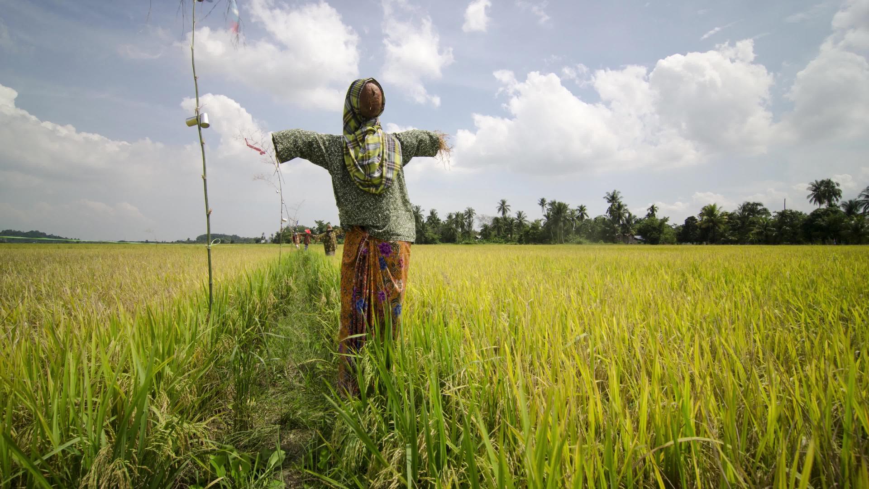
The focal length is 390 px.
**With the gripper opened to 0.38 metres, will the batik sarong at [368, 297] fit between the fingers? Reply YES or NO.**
YES

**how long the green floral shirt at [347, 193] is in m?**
0.81 metres

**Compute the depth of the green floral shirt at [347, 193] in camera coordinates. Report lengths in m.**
1.96 metres

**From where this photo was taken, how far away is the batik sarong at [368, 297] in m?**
1.96 metres

